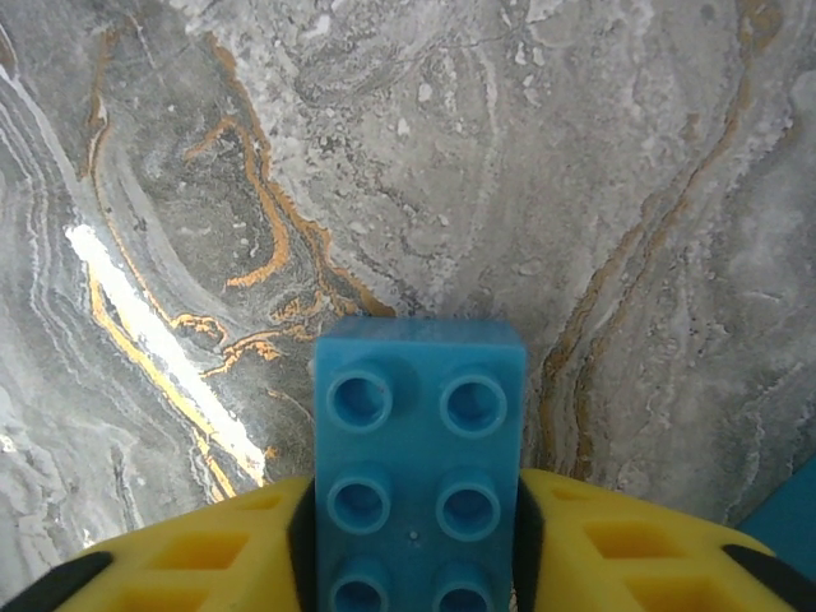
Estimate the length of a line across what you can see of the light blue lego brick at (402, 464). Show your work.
Physical size: about 3.1 cm
Endpoints: (316, 464), (518, 464)
Size in pixels = 518 - 316 = 202 px
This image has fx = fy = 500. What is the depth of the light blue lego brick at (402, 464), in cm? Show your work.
Depth = focal length * physical size / size in pixels = 500 * 3.1 / 202 = 7.7 cm
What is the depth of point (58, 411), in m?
0.100
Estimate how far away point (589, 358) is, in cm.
9.1
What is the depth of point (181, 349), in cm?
9.6
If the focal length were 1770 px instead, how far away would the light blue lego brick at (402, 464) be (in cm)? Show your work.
Depth = focal length * physical size / size in pixels = 1770 * 3.1 / 202 = 27.2 cm
